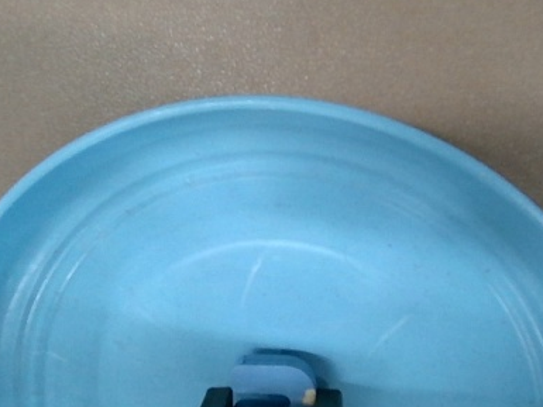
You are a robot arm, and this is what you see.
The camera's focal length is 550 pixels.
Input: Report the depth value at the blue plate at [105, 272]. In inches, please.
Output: Its depth is about 6.6 inches.
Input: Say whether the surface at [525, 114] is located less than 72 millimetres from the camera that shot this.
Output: No
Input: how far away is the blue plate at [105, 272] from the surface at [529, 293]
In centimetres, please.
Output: I get 12.1 centimetres.
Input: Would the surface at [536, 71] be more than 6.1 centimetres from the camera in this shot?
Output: Yes
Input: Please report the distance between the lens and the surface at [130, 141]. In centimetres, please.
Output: About 14.2 centimetres.
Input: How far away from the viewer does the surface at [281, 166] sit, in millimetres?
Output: Depth: 149 millimetres.
